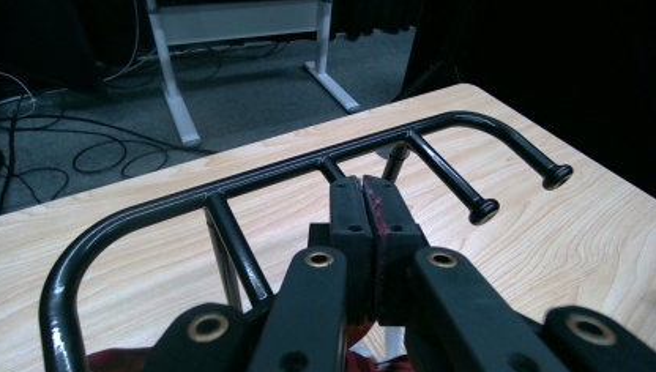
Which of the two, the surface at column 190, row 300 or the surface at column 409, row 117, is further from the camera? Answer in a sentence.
Comparing the surface at column 409, row 117 and the surface at column 190, row 300, the more distant object is the surface at column 409, row 117.
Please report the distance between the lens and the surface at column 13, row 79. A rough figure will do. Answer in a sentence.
The z-distance from the camera to the surface at column 13, row 79 is 56 inches.
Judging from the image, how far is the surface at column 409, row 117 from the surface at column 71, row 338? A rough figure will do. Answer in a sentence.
The estimated distance from the surface at column 71, row 338 to the surface at column 409, row 117 is 19 inches.
